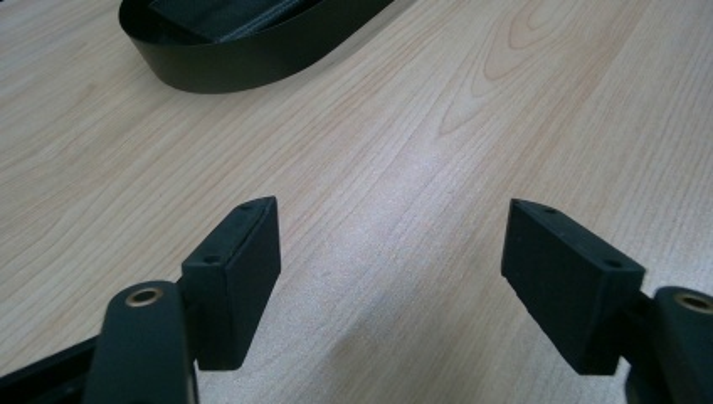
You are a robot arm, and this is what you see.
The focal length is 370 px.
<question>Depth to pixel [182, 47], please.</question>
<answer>Depth: 19.2 centimetres.</answer>
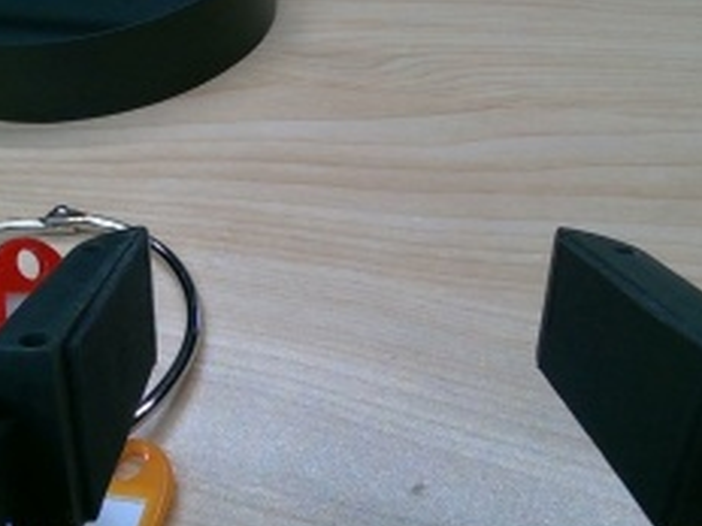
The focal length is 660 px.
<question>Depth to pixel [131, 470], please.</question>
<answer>Depth: 13.0 centimetres.</answer>
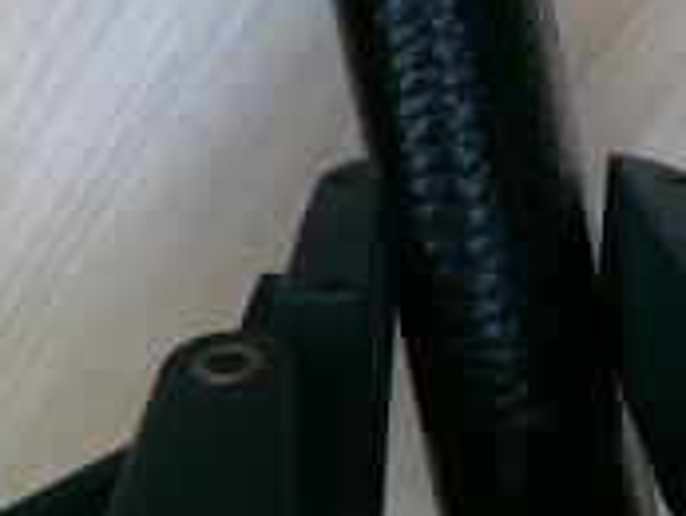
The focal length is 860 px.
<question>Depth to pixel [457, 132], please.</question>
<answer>Depth: 8.8 centimetres.</answer>
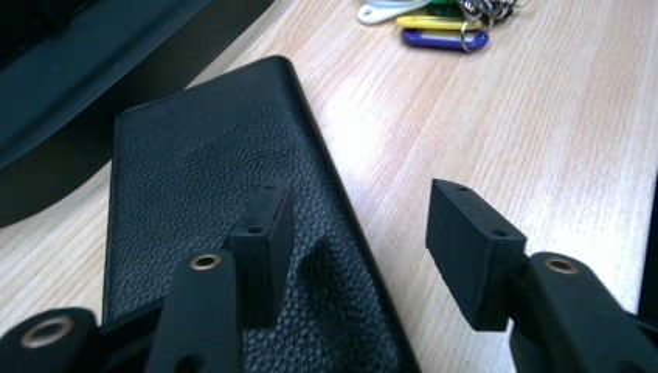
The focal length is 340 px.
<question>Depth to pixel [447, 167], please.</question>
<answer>Depth: 14.9 centimetres.</answer>
